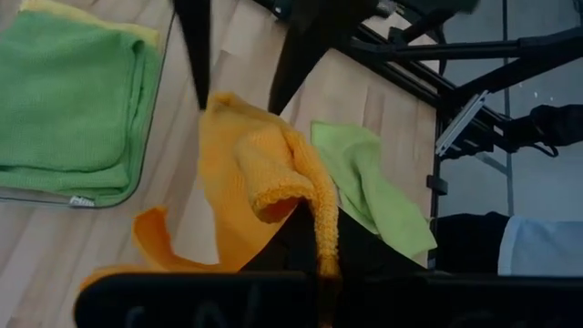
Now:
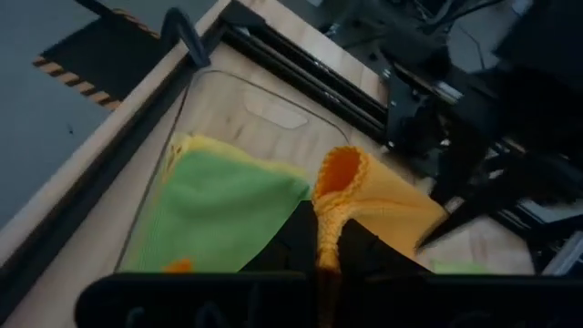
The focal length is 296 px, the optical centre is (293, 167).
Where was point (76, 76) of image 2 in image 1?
out of view
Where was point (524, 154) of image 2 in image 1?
moved
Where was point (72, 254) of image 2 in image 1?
out of view
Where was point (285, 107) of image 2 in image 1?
out of view
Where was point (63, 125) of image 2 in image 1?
out of view
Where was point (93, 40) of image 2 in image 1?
out of view
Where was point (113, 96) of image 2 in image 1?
out of view
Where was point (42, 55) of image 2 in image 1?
out of view
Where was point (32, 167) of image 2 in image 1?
out of view
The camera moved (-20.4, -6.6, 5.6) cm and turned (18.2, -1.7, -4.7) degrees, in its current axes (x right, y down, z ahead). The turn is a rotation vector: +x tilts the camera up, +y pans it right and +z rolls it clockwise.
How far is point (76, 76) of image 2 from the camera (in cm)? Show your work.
Match in image 1: out of view, so can't triangulate
Depth by eye ≈ 113.8 cm
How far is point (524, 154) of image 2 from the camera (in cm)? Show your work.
Match in image 1: it moved, so can't triangulate
Depth by eye ≈ 15.6 cm
